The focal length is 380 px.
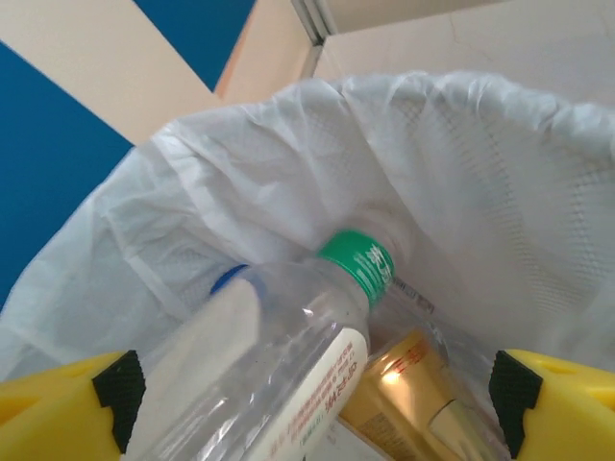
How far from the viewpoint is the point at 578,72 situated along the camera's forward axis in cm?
41.3

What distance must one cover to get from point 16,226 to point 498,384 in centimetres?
35.0

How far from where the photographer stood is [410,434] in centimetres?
15.7

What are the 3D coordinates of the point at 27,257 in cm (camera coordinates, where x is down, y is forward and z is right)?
(2.3, 30.7, -23.0)

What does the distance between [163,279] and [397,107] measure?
0.145m

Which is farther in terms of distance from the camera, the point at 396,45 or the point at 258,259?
the point at 396,45

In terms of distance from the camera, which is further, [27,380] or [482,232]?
[482,232]

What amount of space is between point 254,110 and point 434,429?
153mm

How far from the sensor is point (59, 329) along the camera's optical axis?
16.9 cm

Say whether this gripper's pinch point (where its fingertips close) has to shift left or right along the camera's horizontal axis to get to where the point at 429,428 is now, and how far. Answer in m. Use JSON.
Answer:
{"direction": "right", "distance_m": 0.049}

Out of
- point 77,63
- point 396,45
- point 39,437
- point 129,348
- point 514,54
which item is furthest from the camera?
point 396,45

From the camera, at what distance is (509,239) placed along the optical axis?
15.0cm

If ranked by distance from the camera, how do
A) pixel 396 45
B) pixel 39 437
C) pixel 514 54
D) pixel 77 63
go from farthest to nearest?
1. pixel 396 45
2. pixel 514 54
3. pixel 77 63
4. pixel 39 437

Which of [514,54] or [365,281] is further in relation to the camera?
[514,54]

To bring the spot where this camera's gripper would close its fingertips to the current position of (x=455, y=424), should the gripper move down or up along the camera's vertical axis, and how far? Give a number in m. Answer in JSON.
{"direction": "down", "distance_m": 0.045}

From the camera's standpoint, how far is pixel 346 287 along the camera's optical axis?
0.557 ft

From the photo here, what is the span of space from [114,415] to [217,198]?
0.377ft

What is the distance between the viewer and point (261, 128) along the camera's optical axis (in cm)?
16.2

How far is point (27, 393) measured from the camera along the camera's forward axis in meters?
0.071

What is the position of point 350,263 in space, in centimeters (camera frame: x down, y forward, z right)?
(1.6, 18.0, 2.0)

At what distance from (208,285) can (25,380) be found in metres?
0.145

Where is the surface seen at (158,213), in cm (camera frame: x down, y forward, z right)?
(-0.8, 17.7, -7.0)

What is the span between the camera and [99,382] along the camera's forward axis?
0.077 metres

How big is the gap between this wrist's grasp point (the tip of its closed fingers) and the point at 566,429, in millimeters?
52

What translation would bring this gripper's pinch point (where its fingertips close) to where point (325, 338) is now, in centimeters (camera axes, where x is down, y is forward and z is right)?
(0.7, 5.2, 0.5)

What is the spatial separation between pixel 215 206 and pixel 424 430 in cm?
13.6

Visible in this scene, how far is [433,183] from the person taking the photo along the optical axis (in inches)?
6.12
